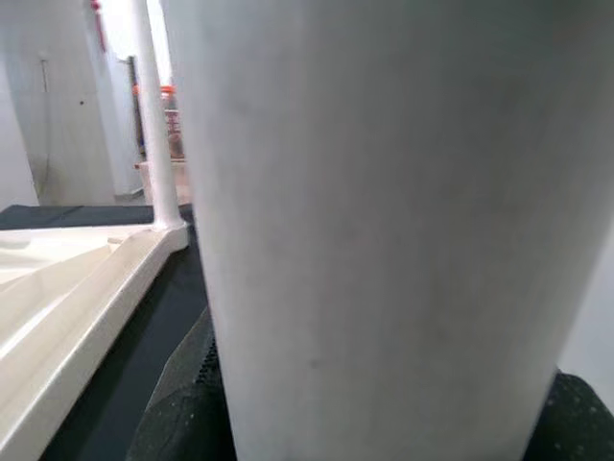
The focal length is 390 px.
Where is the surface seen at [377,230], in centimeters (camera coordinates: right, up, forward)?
(0.9, -0.1, 4.6)

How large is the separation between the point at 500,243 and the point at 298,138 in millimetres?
27

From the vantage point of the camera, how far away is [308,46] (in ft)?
0.135

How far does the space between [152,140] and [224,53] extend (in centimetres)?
71.7

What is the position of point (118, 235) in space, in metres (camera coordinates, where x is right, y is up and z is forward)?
(-0.278, -0.017, 0.591)

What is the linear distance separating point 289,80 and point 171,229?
0.631 meters

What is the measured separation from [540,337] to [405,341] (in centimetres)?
2.0

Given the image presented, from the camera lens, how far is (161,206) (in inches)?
27.69

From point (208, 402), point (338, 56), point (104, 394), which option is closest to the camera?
point (338, 56)

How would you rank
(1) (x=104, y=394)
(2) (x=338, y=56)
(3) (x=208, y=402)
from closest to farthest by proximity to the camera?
(2) (x=338, y=56) → (3) (x=208, y=402) → (1) (x=104, y=394)

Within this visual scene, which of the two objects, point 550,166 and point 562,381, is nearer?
point 550,166

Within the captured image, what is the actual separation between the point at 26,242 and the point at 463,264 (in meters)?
0.672

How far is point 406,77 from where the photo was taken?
0.041 m

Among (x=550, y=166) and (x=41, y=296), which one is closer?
(x=550, y=166)

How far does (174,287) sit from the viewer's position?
0.481 m

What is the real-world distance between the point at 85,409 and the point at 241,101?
329 mm

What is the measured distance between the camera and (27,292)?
43.6cm

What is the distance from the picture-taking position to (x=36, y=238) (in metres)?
0.586

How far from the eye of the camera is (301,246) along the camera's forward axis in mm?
49

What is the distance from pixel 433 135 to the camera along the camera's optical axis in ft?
0.140

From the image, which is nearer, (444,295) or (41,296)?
(444,295)

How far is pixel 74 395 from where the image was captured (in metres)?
0.307

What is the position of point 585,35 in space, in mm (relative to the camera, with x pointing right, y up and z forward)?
(29, 19, 41)
